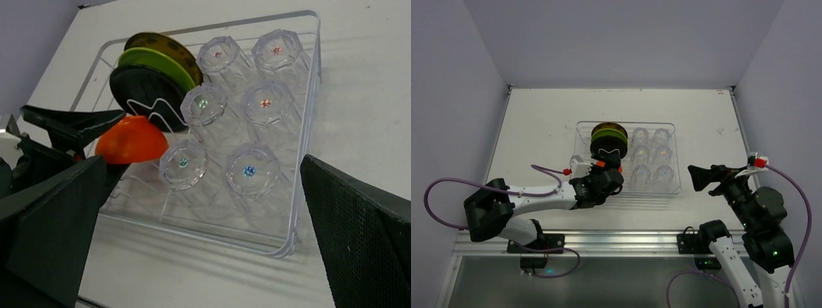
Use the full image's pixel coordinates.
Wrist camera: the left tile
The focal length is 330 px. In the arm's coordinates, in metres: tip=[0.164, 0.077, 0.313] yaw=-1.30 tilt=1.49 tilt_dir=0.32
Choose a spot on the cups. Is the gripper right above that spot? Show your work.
Cups: pixel (249, 171)
Going straight down, the gripper lands at: (328, 263)
Gap right in the image ≈ -0.045 m
Gap up in the image ≈ 0.075 m
Image right, in the arm's axes = (cos(yaw), sin(yaw)) = (cos(-1.30), sin(-1.30)) = (0.267, -0.964)
Image up, in the arm's axes = (-sin(yaw), cos(yaw)) = (0.964, 0.267)
Move = gap right * image right + gap up * image up = -0.045 * (0.267, -0.964) + 0.075 * (0.964, 0.267) = (0.060, 0.063) m
New position = tip + move = (0.164, 0.077) + (0.060, 0.063) = (0.224, 0.140) m
Length of the move = sqrt(0.060^2 + 0.063^2) = 0.087 m
Lined up (within 0.02 m)? 0.087 >= 0.02, so no
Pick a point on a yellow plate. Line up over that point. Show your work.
Yellow plate: pixel (164, 48)
Going straight down, the gripper lands at: (328, 263)
Gap right in the image ≈ -0.158 m
Gap up in the image ≈ 0.289 m
Image right, in the arm's axes = (cos(yaw), sin(yaw)) = (cos(-1.30), sin(-1.30)) = (0.267, -0.964)
Image up, in the arm's axes = (-sin(yaw), cos(yaw)) = (0.964, 0.267)
Move = gap right * image right + gap up * image up = -0.158 * (0.267, -0.964) + 0.289 * (0.964, 0.267) = (0.236, 0.229) m
New position = tip + move = (0.164, 0.077) + (0.236, 0.229) = (0.400, 0.306) m
Length of the move = sqrt(0.236^2 + 0.229^2) = 0.329 m
Already lined up (within 0.02 m)? 0.329 >= 0.02, so no
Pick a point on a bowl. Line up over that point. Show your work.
Bowl: pixel (130, 141)
Going straight down, the gripper lands at: (328, 263)
Gap right in the image ≈ -0.213 m
Gap up in the image ≈ 0.153 m
Image right, in the arm's axes = (cos(yaw), sin(yaw)) = (cos(-1.30), sin(-1.30)) = (0.267, -0.964)
Image up, in the arm's axes = (-sin(yaw), cos(yaw)) = (0.964, 0.267)
Move = gap right * image right + gap up * image up = -0.213 * (0.267, -0.964) + 0.153 * (0.964, 0.267) = (0.091, 0.246) m
New position = tip + move = (0.164, 0.077) + (0.091, 0.246) = (0.255, 0.323) m
Length of the move = sqrt(0.091^2 + 0.246^2) = 0.262 m
Already lined up (within 0.02 m)? 0.262 >= 0.02, so no
